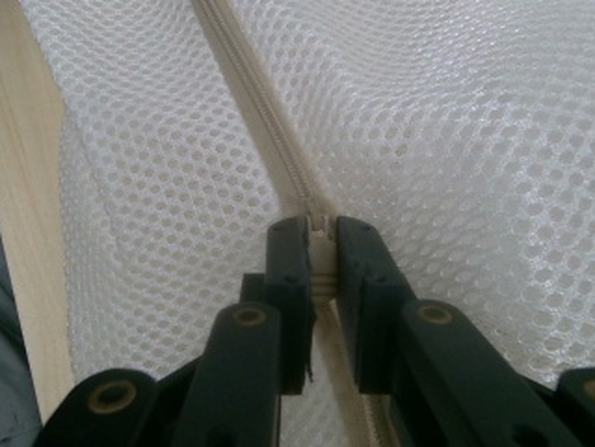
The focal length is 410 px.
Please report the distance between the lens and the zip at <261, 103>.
0.111 m
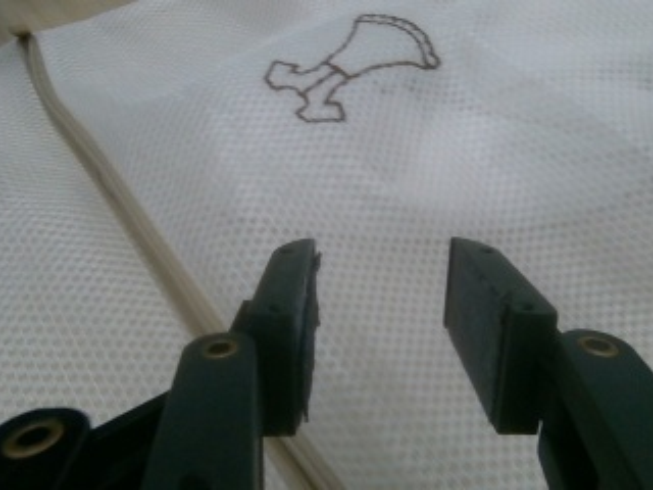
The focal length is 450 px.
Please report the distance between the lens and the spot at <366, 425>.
0.148 m
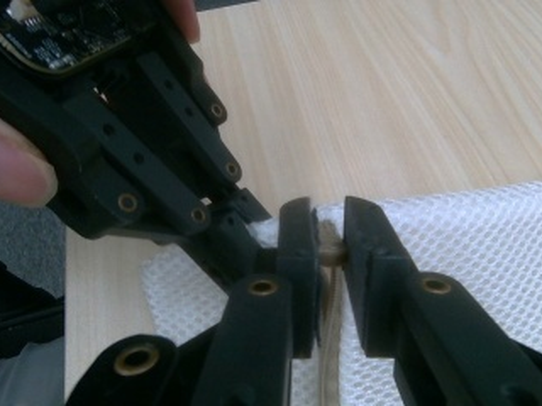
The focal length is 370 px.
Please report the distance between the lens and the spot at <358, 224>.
0.082 m
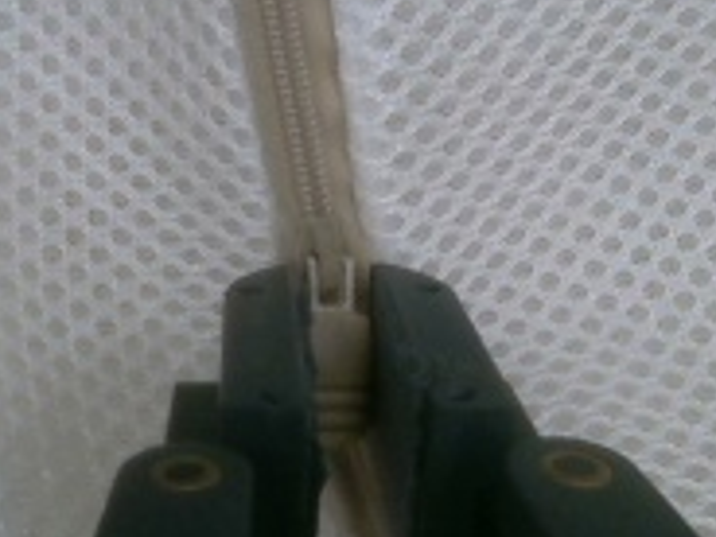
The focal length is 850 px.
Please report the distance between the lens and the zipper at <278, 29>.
0.106 m
